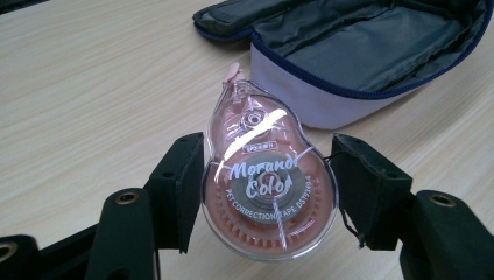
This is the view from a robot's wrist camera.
Reading the image line by line, starting at the top like a page of text, which of the pouch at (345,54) or the pink correction tape comes earlier?
the pouch

Suppose scene points in front of the lens get negative z values. Which object's z is the minimum of the two, the pouch or the pink correction tape?
the pouch

Looking from the camera, where would a wedge on the pink correction tape stop it from drifting sideways into the pouch, left or right?
right

Suppose the pouch is centered in the frame; which way should the camera turn to center the pink correction tape instead, right or left?
left

Compared with the pouch, does the pink correction tape need the focus ring turned more toward minimum focus?
yes

